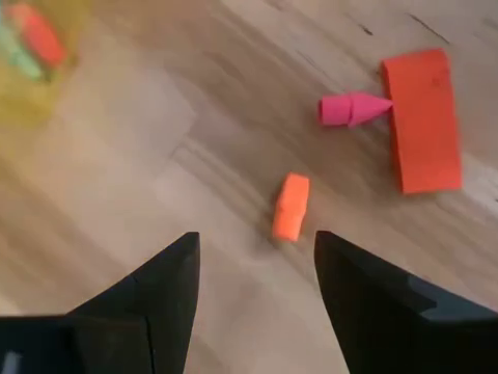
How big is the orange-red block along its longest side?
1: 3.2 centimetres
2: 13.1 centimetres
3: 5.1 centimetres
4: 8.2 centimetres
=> 3
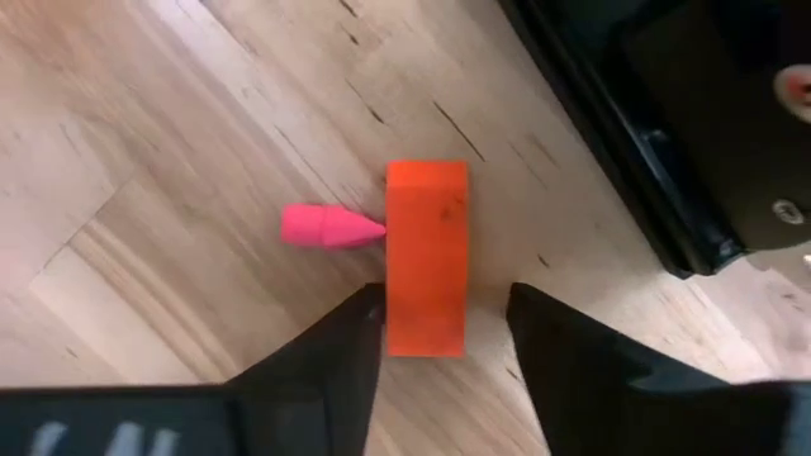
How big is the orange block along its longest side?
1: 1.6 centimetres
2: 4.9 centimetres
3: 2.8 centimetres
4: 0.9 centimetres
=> 2
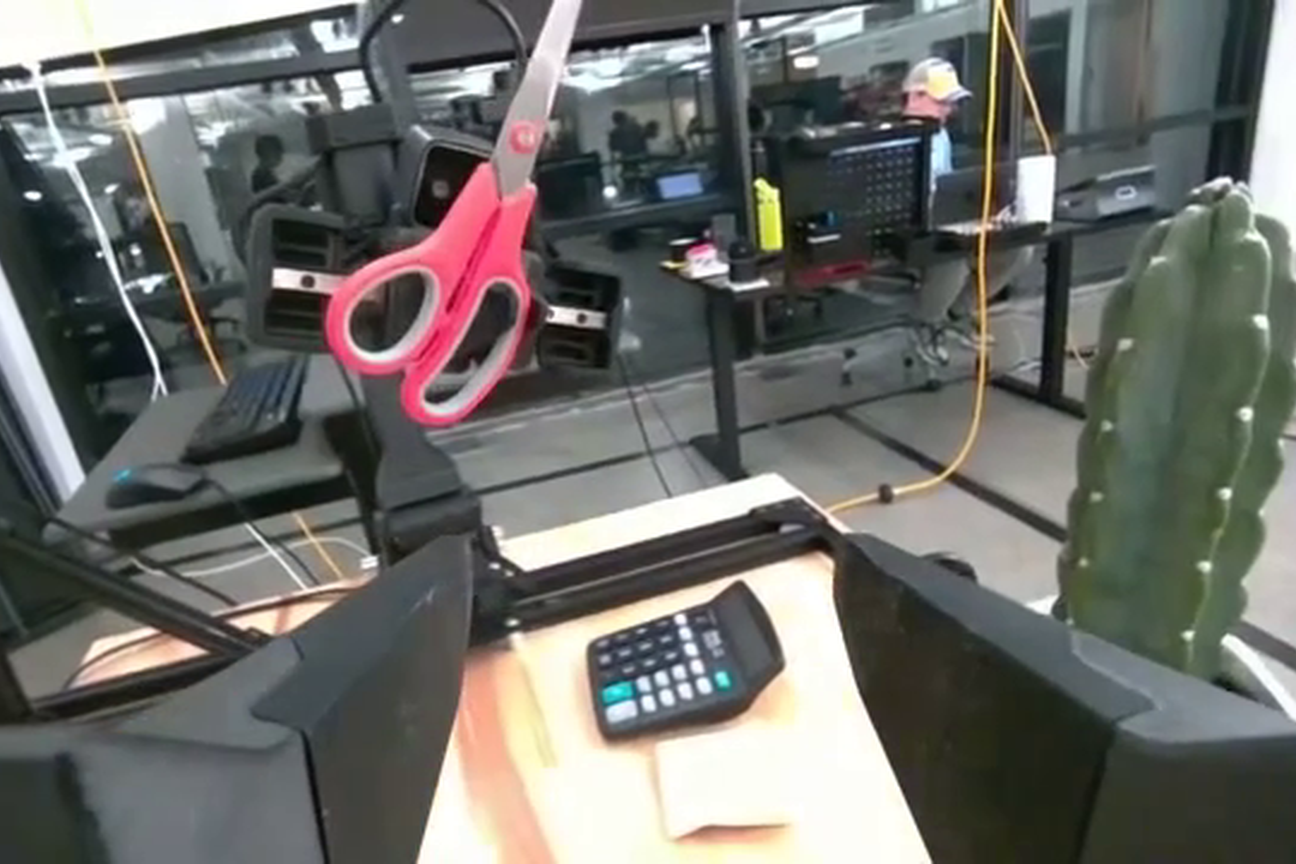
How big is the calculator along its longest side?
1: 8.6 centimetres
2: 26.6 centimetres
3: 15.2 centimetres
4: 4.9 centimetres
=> 3
